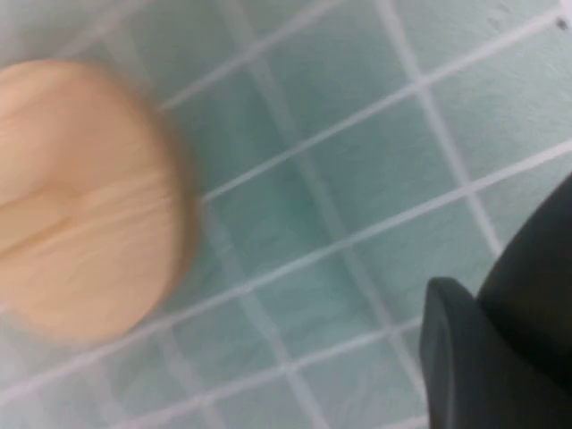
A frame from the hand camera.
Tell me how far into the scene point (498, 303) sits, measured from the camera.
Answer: about 10.8 cm
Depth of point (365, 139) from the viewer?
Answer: about 19.7 cm
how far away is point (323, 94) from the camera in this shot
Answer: about 19.8 cm
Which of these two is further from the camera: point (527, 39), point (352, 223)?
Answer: point (352, 223)
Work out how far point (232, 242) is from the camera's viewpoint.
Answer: about 22.7 cm
